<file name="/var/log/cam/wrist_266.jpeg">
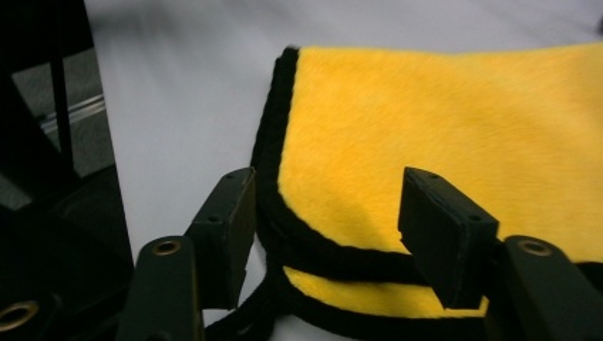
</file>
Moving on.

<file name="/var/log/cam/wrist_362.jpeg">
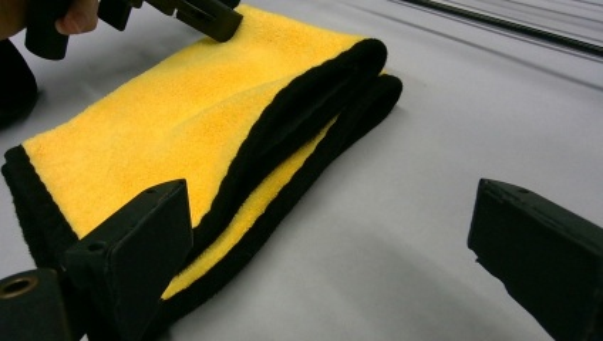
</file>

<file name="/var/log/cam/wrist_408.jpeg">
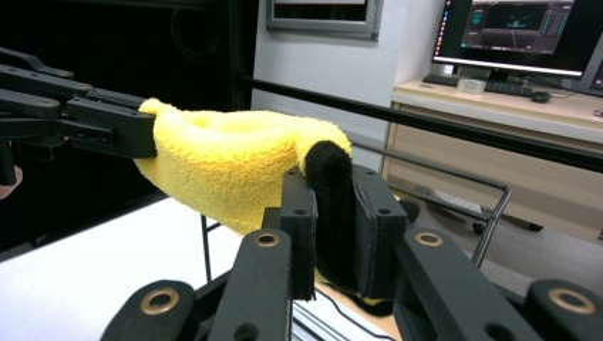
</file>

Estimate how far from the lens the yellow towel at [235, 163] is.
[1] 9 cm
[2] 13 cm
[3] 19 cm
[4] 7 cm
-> 2
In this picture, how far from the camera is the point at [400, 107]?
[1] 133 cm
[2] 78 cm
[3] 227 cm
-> 1
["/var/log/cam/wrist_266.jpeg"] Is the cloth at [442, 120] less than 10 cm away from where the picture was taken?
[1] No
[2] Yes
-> 1
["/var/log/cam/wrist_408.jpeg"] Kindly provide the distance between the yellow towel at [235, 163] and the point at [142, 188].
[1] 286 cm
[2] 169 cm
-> 2
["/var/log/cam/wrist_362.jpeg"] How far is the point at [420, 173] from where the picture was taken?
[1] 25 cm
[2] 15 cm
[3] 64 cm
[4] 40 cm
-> 2
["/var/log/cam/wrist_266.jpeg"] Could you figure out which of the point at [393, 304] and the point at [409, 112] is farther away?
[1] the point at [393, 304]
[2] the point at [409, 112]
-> 2
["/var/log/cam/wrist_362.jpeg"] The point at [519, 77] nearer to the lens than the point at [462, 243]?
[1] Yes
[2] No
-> 2
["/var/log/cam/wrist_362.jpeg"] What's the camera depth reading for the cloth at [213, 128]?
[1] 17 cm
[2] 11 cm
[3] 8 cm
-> 1
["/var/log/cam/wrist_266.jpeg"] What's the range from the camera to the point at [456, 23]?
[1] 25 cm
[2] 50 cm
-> 1
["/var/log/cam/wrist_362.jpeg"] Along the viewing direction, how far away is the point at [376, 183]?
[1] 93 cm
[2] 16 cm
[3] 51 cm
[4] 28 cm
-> 2
